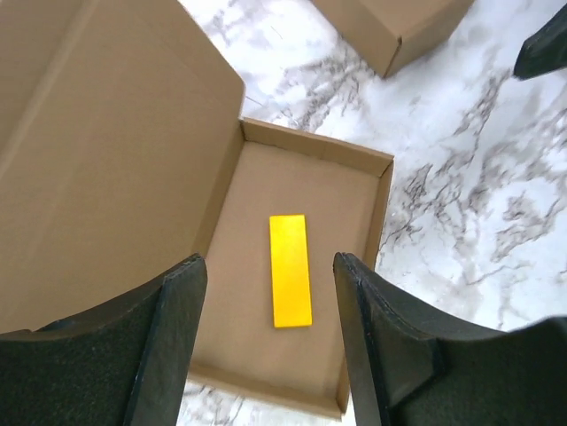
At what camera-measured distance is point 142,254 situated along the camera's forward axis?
0.217 metres

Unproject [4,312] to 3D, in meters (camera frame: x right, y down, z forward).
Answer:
(-0.129, 0.043, 0.157)

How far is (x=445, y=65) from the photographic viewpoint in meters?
0.351

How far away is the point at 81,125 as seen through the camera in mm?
179

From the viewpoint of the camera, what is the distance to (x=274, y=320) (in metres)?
0.275

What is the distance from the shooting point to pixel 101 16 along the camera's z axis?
0.594ft

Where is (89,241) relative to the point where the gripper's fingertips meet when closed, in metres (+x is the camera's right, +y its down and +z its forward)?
(-0.100, -0.005, 0.038)

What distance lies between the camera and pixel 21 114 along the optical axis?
156 millimetres

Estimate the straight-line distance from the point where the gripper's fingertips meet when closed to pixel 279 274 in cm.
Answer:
12.3

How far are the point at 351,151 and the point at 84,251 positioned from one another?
207mm

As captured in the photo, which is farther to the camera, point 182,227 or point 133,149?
point 182,227

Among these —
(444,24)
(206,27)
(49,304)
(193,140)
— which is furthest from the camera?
(206,27)

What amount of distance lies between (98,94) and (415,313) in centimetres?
18.9

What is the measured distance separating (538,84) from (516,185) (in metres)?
0.117

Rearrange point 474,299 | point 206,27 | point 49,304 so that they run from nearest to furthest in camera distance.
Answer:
point 49,304 < point 474,299 < point 206,27

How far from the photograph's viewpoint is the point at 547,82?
0.350m

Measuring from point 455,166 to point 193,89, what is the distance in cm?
23.9

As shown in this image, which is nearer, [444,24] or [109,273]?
[109,273]

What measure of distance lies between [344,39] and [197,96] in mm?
191

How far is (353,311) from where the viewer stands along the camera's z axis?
0.114 meters

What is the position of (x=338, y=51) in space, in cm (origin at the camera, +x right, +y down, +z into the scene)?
(5.3, -16.8, 34.9)

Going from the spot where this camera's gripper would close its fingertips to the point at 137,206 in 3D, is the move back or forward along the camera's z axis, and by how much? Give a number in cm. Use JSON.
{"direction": "forward", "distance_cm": 6.2}

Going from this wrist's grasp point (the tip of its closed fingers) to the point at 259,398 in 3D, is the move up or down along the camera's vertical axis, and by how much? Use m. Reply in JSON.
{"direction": "down", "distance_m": 0.102}

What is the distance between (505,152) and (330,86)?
178 mm

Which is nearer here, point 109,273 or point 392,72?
point 109,273

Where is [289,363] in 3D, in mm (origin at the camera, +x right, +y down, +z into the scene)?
(2, 112, 267)

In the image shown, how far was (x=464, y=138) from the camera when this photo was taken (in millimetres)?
329
